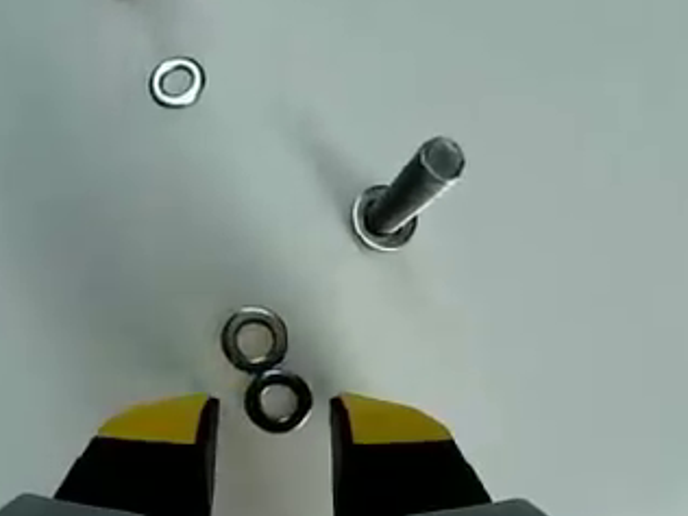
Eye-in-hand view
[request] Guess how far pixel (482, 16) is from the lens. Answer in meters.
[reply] approx. 0.159 m
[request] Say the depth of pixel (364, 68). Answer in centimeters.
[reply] approx. 14.8 cm
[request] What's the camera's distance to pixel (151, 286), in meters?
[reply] approx. 0.129 m
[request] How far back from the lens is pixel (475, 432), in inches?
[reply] approx. 5.4 in
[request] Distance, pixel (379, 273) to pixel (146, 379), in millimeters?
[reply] approx. 77 mm
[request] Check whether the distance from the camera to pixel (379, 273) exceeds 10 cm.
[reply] yep
